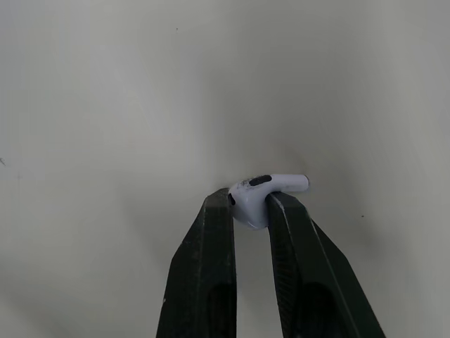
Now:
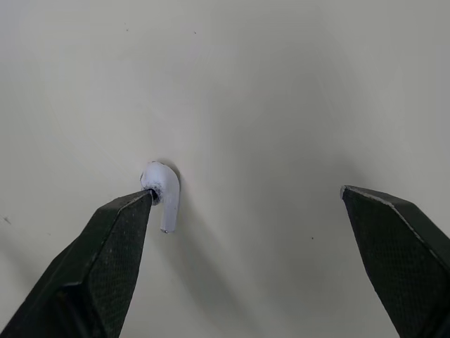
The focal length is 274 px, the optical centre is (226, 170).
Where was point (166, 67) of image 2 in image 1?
out of view
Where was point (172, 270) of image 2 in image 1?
hidden
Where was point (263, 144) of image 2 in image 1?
[319, 106]
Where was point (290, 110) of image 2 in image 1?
[358, 68]
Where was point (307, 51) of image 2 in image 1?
out of view
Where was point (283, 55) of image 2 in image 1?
out of view
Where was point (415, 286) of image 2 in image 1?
on the gripper
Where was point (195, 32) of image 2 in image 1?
out of view
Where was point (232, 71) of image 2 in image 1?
[296, 10]
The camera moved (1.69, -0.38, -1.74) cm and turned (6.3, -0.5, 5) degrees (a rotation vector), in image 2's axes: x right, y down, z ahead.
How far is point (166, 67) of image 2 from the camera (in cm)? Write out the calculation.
In image 1: out of view, so can't triangulate
Estimated depth ≈ 11.0 cm
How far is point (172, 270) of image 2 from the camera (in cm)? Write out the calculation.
In image 1: hidden, so can't triangulate
Estimated depth ≈ 12.5 cm
